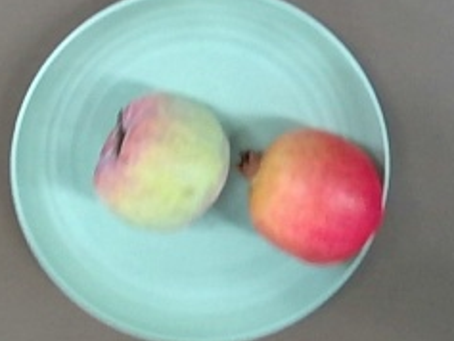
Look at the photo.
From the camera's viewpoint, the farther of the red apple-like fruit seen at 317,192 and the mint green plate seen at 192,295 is the mint green plate.
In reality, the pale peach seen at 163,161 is 6.9 cm wide.
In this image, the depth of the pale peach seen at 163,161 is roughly 39.4 cm.
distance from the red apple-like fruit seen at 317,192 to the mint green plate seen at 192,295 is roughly 12.0 cm
